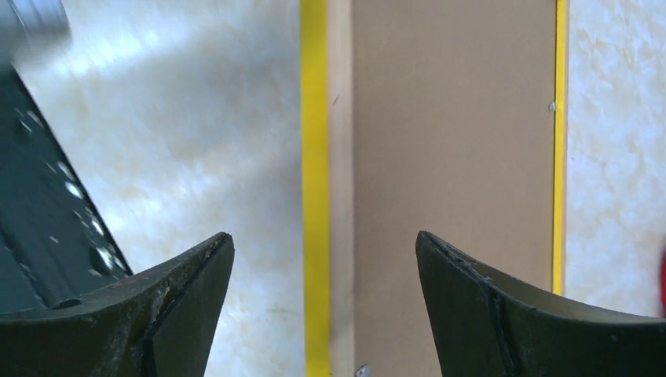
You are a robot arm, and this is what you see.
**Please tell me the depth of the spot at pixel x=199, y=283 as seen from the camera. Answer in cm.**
about 10.7 cm

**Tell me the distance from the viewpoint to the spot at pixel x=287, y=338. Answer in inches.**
about 12.5 in

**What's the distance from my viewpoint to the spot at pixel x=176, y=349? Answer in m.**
about 0.093 m

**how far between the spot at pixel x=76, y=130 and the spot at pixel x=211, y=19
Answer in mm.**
about 145 mm

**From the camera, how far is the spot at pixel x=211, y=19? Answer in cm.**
about 29.3 cm

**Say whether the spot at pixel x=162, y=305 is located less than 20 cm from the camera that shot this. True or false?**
true

